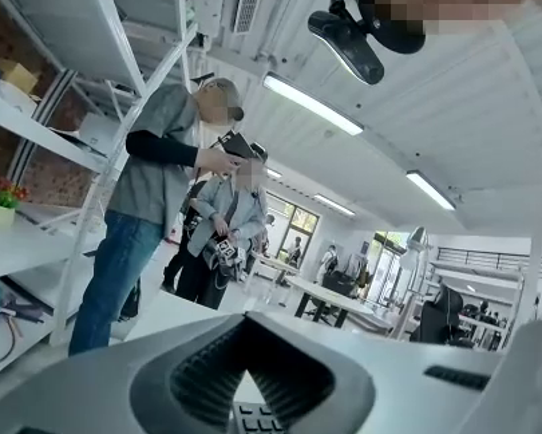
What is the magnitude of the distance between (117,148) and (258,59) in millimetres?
1995

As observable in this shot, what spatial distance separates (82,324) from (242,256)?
0.927 metres

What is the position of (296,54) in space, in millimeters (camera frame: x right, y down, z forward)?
(308, -1664, 1737)

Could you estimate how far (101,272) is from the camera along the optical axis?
0.566m

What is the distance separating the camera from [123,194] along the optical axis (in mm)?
626

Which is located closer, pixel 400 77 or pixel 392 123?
pixel 400 77

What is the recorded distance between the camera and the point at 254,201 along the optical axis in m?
1.355

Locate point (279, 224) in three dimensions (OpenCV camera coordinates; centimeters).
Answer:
(19.0, 17.2, 469.8)

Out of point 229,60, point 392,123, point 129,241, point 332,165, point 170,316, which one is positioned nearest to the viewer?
point 170,316

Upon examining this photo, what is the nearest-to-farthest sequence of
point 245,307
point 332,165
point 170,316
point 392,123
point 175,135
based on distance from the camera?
point 170,316 → point 175,135 → point 392,123 → point 245,307 → point 332,165

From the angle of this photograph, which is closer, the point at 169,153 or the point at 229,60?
the point at 169,153

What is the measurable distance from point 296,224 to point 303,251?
659mm

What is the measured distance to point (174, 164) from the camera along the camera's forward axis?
65.5 cm

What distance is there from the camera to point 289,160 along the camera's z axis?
4138 millimetres

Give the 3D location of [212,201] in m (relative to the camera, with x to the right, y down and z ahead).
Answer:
(-0.400, -0.106, 1.325)

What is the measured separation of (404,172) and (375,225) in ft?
7.213

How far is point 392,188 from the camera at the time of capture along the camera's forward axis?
358.8cm

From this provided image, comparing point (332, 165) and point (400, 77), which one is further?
point (332, 165)

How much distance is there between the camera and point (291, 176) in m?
4.478

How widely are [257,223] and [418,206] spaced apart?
3.995 meters

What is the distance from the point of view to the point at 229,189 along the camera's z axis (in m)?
1.316

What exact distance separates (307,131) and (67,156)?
3.071 m

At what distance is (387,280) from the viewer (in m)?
4.645
